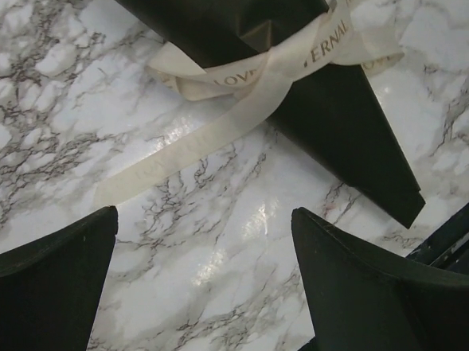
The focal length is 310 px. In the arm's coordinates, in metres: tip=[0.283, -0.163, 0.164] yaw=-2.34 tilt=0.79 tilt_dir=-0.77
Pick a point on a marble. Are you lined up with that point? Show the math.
Marble: at (63, 109)
Going straight down, the gripper lands at: (210, 182)
Error right in the image ≈ -0.136 m
Error up in the image ≈ 0.069 m
Image right, in the arm's axes = (cos(yaw), sin(yaw)) = (cos(-2.34), sin(-2.34)) = (-0.696, -0.718)
Image up, in the arm's axes = (-sin(yaw), cos(yaw)) = (0.718, -0.696)
Move = error right × image right + error up × image up = -0.136 × (-0.696, -0.718) + 0.069 × (0.718, -0.696) = (0.144, 0.050) m
Goal = tip + move = (0.283, -0.163) + (0.144, 0.050) = (0.427, -0.113) m
Length of the move = √(0.144² + 0.050²) = 0.152 m
Lined up (within 0.02 m)? 0.152 ≥ 0.02, so no
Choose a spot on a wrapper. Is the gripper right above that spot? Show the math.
Wrapper: at (224, 21)
Going straight down, the gripper lands at: (210, 182)
Error right in the image ≈ 0.011 m
Error up in the image ≈ 0.115 m
Image right, in the arm's axes = (cos(yaw), sin(yaw)) = (cos(-2.34), sin(-2.34)) = (-0.696, -0.718)
Image up, in the arm's axes = (-sin(yaw), cos(yaw)) = (0.718, -0.696)
Move = error right × image right + error up × image up = 0.011 × (-0.696, -0.718) + 0.115 × (0.718, -0.696) = (0.075, -0.088) m
Goal = tip + move = (0.283, -0.163) + (0.075, -0.088) = (0.358, -0.251) m
Length of the move = √(0.075² + (-0.088)²) = 0.116 m
Lined up (within 0.02 m)? 0.116 ≥ 0.02, so no
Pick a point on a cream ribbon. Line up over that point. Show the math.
Cream ribbon: at (260, 79)
Going straight down, the gripper lands at: (210, 182)
Error right in the image ≈ 0.037 m
Error up in the image ≈ 0.079 m
Image right, in the arm's axes = (cos(yaw), sin(yaw)) = (cos(-2.34), sin(-2.34)) = (-0.696, -0.718)
Image up, in the arm's axes = (-sin(yaw), cos(yaw)) = (0.718, -0.696)
Move = error right × image right + error up × image up = 0.037 × (-0.696, -0.718) + 0.079 × (0.718, -0.696) = (0.031, -0.082) m
Goal = tip + move = (0.283, -0.163) + (0.031, -0.082) = (0.314, -0.245) m
Length of the move = √(0.031² + (-0.082)²) = 0.088 m
Lined up to begin with (within 0.02 m)? 0.088 ≥ 0.02, so no
